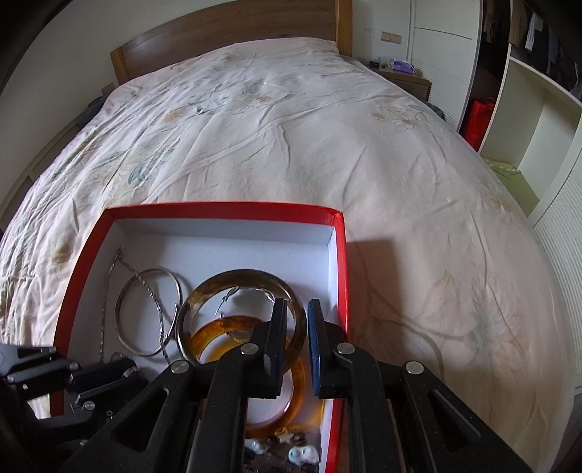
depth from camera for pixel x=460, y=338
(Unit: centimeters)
10.1 centimeters
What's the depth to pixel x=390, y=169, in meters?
0.186 meters
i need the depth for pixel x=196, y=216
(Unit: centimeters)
15.1 centimeters
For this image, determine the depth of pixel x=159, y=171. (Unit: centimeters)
22.6 centimeters
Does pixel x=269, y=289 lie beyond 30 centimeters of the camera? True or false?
false
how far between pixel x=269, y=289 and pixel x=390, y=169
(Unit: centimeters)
15.1 centimeters
